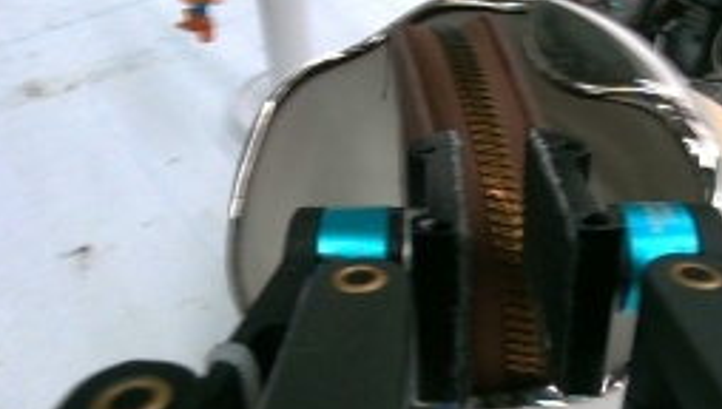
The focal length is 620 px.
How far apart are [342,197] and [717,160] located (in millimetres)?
103

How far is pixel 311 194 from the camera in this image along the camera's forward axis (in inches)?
7.19

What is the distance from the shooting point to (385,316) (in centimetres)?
6.8

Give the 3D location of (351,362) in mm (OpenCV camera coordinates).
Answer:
(-1, 16, 62)

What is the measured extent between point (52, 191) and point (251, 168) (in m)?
0.148

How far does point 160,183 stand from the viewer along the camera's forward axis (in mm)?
287

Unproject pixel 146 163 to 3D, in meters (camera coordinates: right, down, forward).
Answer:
(-0.096, -0.019, 0.296)

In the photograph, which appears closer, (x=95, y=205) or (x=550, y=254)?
(x=550, y=254)

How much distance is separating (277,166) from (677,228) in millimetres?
120

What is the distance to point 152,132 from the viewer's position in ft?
1.019

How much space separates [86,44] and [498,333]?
33.7 centimetres

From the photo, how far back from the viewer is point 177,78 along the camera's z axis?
13.39 inches

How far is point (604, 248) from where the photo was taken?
3.19 inches

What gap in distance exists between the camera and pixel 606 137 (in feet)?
0.461

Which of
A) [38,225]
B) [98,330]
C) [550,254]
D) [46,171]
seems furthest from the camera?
[46,171]

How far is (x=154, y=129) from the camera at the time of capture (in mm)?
313

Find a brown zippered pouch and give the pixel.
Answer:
(496, 220)

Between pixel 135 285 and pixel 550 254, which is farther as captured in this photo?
pixel 135 285
